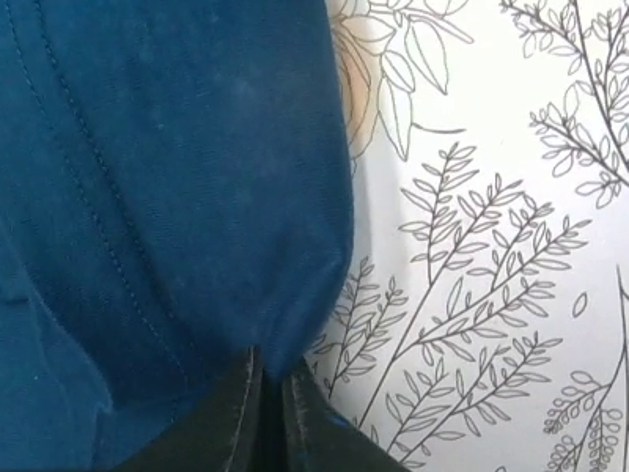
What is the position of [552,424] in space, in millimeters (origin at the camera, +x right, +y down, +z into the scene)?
(57, 45, 147)

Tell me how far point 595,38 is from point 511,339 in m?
0.070

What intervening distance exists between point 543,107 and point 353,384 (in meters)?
0.078

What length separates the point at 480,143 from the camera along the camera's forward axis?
0.147m

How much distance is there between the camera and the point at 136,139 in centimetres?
14.7

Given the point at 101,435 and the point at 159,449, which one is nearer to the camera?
the point at 159,449

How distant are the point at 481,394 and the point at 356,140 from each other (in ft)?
0.222

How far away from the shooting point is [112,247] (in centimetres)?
14.6

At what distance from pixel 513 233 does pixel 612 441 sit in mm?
55

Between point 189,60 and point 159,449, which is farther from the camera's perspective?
point 189,60

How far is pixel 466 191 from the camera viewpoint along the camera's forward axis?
147 millimetres

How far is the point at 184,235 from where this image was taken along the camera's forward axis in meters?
0.147

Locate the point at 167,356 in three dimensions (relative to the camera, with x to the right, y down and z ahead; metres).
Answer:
(-0.036, 0.029, 0.147)

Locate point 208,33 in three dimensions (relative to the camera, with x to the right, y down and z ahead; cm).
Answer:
(-2.4, -4.6, 14.3)

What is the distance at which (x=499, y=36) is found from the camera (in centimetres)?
14.6

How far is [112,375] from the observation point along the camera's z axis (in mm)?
147

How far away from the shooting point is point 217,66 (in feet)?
0.472

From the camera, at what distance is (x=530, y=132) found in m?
0.146

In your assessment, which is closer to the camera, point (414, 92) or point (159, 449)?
point (159, 449)

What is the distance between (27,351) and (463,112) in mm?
122
